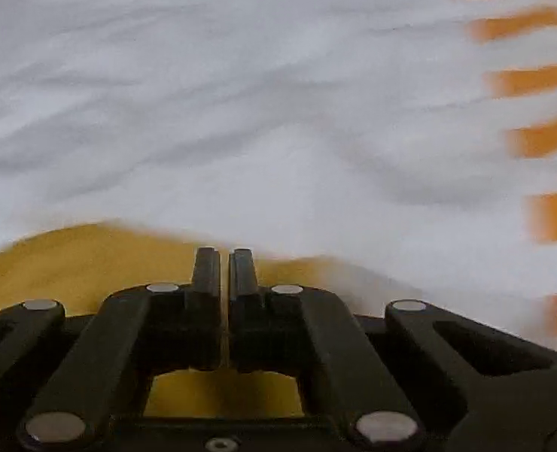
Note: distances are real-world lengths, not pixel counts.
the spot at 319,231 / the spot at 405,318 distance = 7.9 centimetres.
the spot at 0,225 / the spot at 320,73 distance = 14.2 centimetres.
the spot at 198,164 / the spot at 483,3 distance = 13.3 centimetres.
